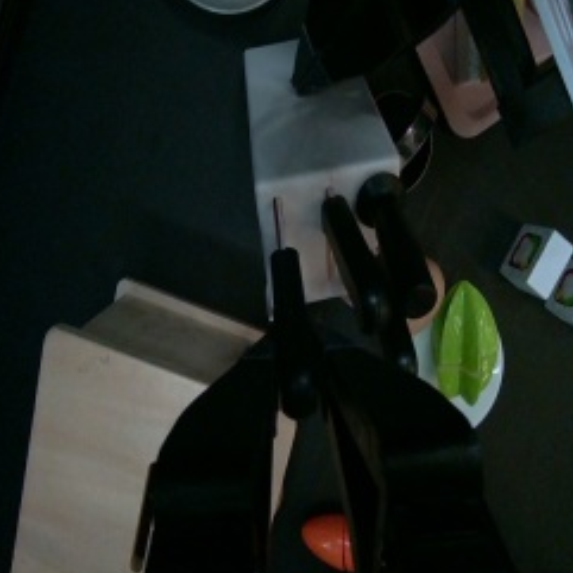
1. Quick one: depth of the holder seen at (89,443)?
A: 538 mm
B: 345 mm
C: 221 mm
D: 839 mm
C
2. Point (267,17) nearer to the lens than point (70,395)?
A: No
B: Yes
A
3. Which one is closer up, point (203,112) or point (464,500)?
A: point (203,112)
B: point (464,500)
B
4. Is the camera more than 500 mm away from point (32,70)?
A: Yes
B: No
B
5. Compute the depth of point (567,507) in camera coordinates.
A: 553 mm
B: 849 mm
C: 360 mm
D: 1304 mm
C
6. If you measured straight from point (191,29) to the holder seen at (89,443) with a ruler, what would you get?
A: 233 mm
B: 126 mm
A
7. how far away is point (191,29) from the camera in this shot
A: 603 mm
B: 287 mm
B
